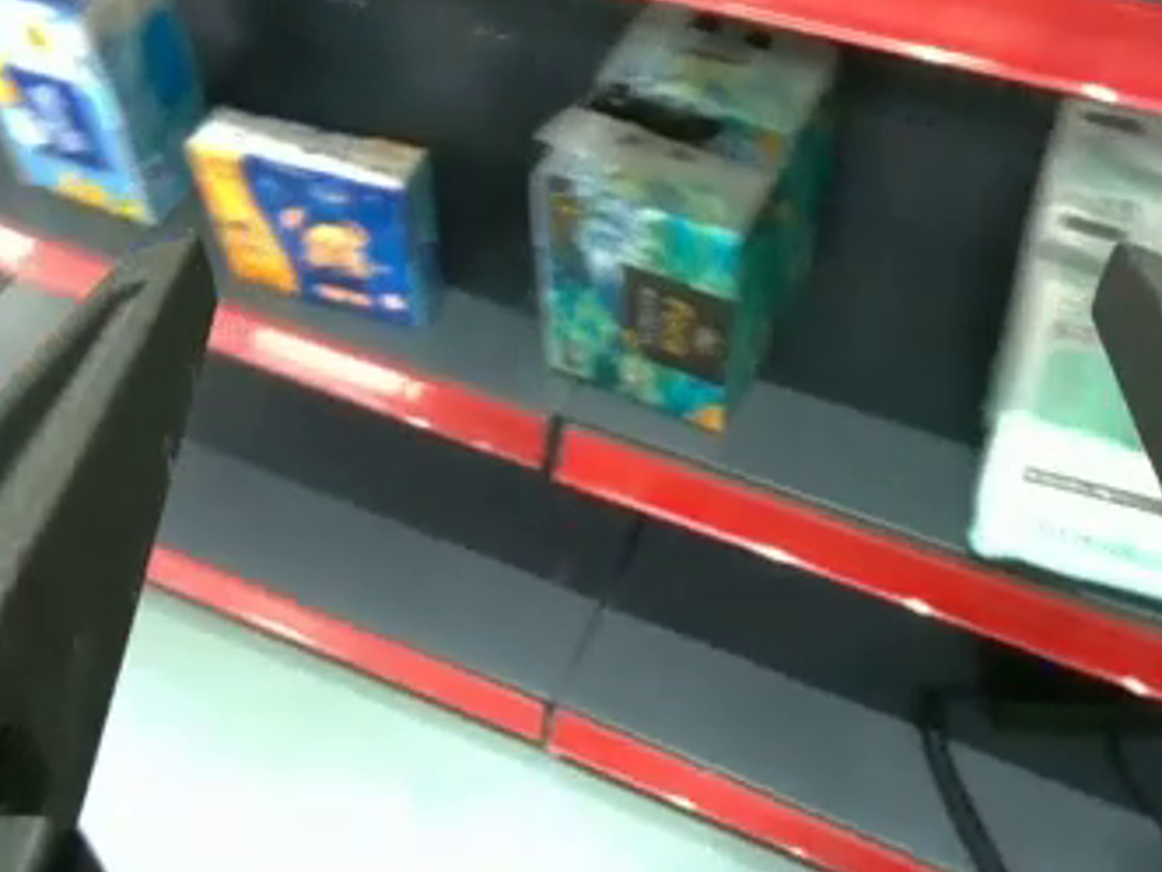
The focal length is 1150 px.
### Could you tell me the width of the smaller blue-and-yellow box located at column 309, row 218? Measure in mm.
Roughly 163 millimeters

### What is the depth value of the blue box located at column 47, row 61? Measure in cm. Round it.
Roughly 80 centimeters

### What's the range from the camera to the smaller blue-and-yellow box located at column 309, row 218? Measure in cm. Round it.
Roughly 77 centimeters

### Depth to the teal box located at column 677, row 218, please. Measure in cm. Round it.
Roughly 64 centimeters

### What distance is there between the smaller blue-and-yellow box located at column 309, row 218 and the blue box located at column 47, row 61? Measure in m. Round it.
Roughly 0.23 meters

